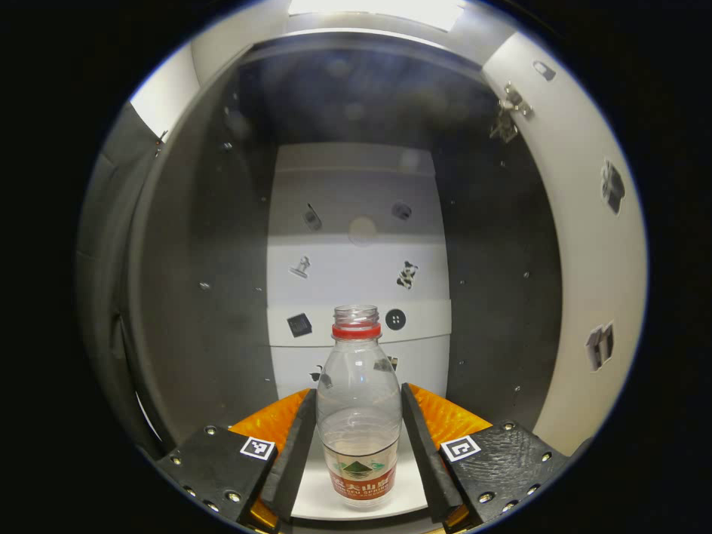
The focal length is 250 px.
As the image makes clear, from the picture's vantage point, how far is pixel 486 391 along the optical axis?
0.841 ft

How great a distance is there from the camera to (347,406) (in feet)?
0.376

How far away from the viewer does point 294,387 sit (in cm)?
36.5

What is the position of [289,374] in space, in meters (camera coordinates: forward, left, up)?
(0.368, 0.117, -0.212)

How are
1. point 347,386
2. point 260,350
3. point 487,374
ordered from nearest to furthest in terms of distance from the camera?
1. point 347,386
2. point 487,374
3. point 260,350

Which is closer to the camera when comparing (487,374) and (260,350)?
(487,374)

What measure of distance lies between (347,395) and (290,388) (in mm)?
316

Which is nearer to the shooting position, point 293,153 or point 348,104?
point 348,104

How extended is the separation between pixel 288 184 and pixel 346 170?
12.3 centimetres

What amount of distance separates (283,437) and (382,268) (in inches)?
14.33

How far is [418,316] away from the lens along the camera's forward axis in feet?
1.368

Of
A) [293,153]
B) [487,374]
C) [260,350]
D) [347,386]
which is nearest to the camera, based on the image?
[347,386]

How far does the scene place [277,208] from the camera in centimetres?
42.6

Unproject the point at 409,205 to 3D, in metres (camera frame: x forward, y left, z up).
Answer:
(0.462, -0.107, 0.141)

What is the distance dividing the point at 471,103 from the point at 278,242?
16.19 inches

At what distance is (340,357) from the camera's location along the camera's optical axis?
127 mm

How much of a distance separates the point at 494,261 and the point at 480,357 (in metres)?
0.159

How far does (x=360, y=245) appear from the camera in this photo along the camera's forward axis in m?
0.432

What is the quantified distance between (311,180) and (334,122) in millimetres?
142

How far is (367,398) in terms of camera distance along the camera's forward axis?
0.116m

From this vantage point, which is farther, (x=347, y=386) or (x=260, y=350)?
(x=260, y=350)

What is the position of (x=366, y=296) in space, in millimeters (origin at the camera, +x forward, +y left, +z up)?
(413, -19, -57)

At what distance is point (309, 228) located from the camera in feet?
1.397
